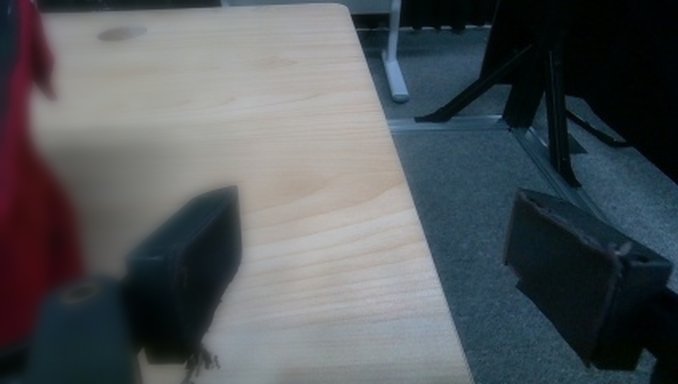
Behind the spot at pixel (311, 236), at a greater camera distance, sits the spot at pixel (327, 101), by 4 inches.
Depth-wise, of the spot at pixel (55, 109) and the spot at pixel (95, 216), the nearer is the spot at pixel (95, 216).
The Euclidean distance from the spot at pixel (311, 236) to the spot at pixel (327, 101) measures 5 inches.
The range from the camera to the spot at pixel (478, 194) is 42 inches.
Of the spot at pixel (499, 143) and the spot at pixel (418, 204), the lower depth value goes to the spot at pixel (418, 204).
